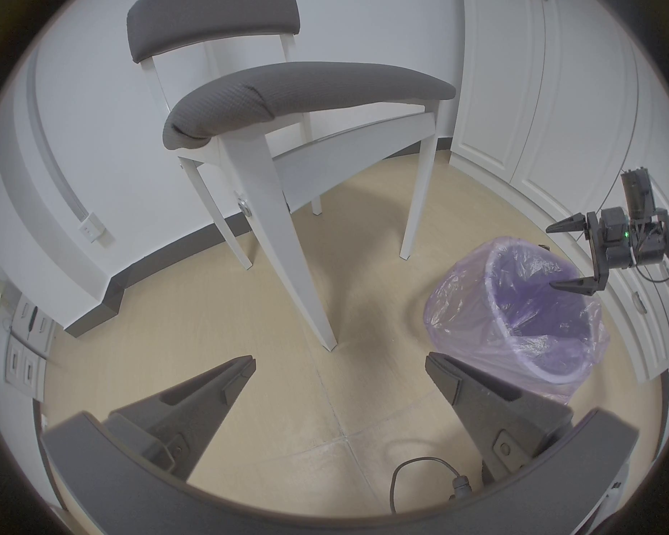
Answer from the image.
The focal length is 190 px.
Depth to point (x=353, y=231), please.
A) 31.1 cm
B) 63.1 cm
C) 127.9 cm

B

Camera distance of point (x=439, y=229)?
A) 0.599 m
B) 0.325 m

A

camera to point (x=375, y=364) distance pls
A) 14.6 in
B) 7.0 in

A

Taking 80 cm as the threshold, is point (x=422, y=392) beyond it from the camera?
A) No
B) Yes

A

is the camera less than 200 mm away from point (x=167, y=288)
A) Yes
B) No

B

